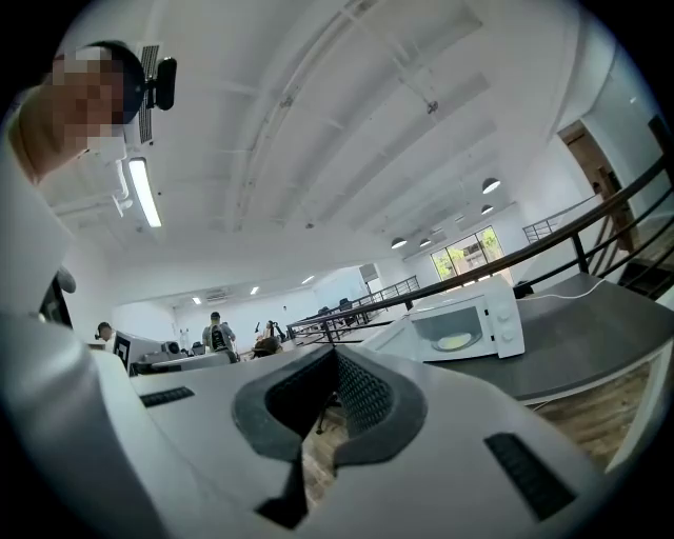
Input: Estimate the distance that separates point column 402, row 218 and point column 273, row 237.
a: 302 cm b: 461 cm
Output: b: 461 cm
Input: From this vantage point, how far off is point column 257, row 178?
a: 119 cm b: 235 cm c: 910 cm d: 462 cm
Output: b: 235 cm
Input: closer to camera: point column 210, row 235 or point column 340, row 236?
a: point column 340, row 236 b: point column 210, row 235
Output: b: point column 210, row 235
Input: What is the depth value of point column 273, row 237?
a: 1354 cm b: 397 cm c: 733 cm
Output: b: 397 cm
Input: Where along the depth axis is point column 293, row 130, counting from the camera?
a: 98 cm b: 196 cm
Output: b: 196 cm
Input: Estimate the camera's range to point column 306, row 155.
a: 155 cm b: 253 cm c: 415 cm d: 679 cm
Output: b: 253 cm
